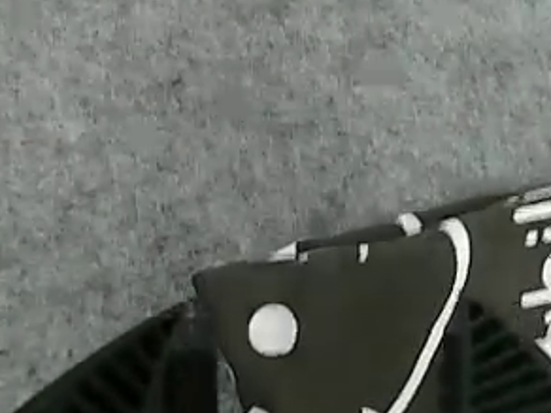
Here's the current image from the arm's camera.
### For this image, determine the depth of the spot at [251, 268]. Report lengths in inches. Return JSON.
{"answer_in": 7.4}

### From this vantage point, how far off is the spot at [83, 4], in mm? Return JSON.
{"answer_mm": 210}

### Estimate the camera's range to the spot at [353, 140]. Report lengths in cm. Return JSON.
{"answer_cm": 23.1}

